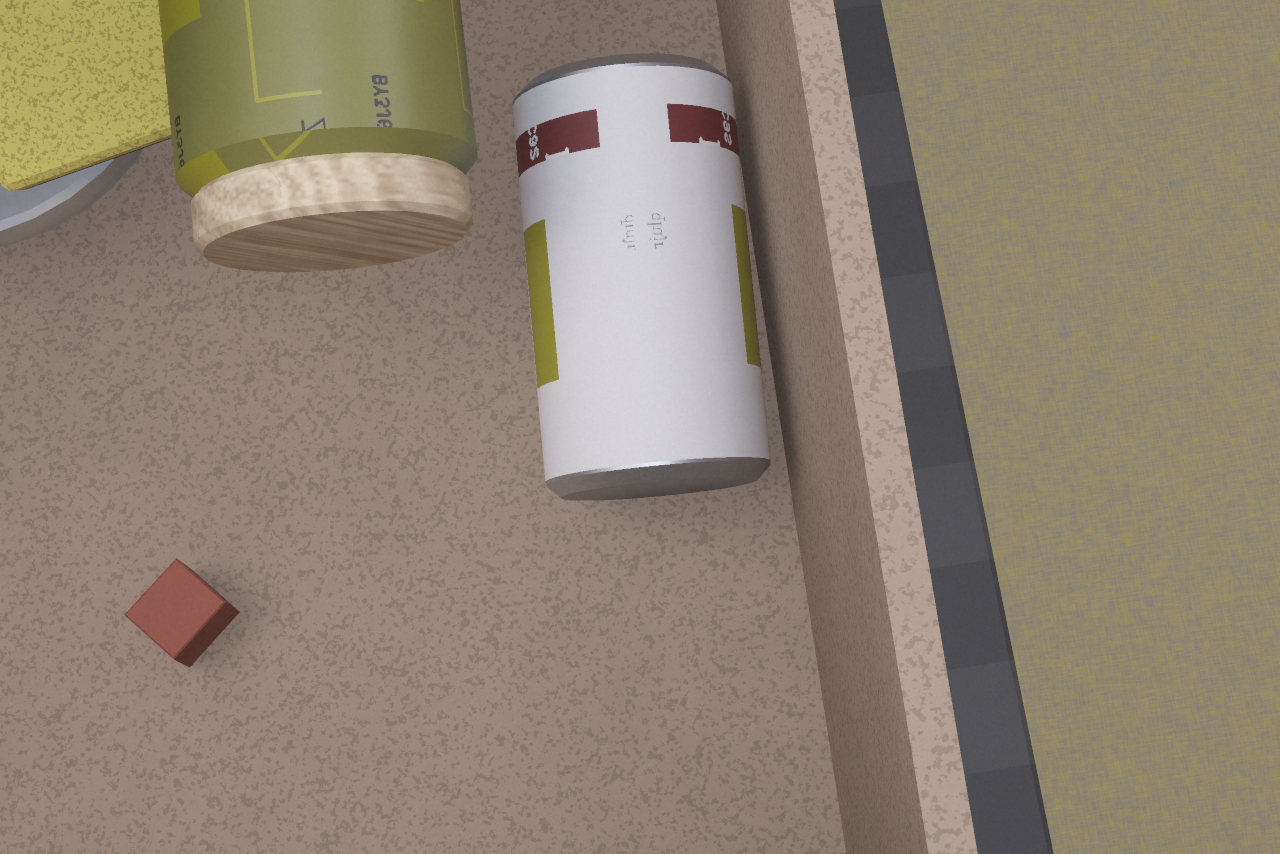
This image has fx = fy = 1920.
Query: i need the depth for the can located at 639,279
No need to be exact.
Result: Around 53 centimeters.
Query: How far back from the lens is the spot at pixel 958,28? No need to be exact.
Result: The spot at pixel 958,28 sits about 159 centimeters away.
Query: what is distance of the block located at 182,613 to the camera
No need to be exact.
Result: Somewhere near 56 centimeters.
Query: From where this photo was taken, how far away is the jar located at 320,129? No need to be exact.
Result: Maybe 47 centimeters.
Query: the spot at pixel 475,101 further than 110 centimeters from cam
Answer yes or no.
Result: No
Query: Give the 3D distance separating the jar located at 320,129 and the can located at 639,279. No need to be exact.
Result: My estimate is 10 centimeters.
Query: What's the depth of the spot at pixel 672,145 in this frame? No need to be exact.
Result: 54 centimeters from the camera.
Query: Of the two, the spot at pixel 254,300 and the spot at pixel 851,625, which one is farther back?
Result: Farther: the spot at pixel 254,300
